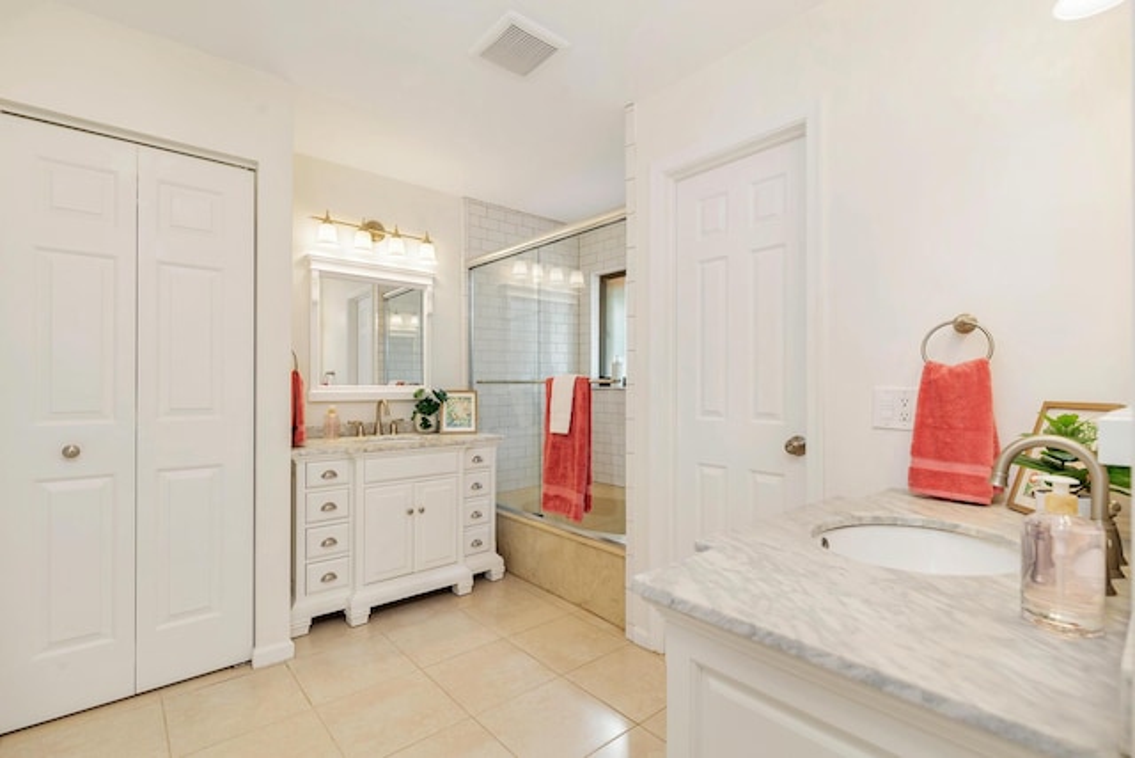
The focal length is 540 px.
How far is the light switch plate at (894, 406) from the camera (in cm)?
163.1
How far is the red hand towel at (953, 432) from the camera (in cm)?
143.9
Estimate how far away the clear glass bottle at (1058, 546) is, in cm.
73.0
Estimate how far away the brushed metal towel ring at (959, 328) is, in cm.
148.9
